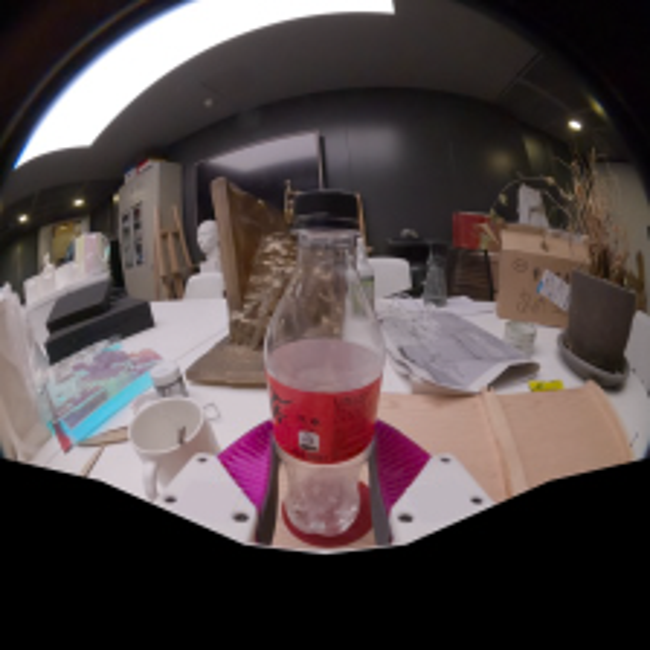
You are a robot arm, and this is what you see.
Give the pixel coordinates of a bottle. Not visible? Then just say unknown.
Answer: (x=326, y=393)
